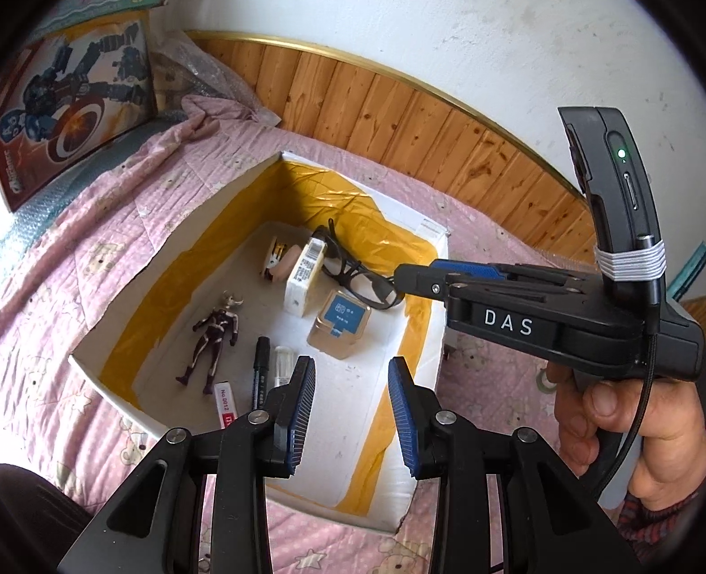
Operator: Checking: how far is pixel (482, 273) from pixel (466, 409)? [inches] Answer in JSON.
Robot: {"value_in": 8.9}
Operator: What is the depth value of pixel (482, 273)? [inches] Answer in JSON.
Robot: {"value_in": 6.7}
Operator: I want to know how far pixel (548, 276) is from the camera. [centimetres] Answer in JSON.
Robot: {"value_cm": 14.1}
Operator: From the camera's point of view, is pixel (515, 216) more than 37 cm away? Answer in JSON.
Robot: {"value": true}
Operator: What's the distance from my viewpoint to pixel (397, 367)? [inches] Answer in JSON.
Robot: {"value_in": 4.3}
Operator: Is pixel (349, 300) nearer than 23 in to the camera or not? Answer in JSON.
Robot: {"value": true}
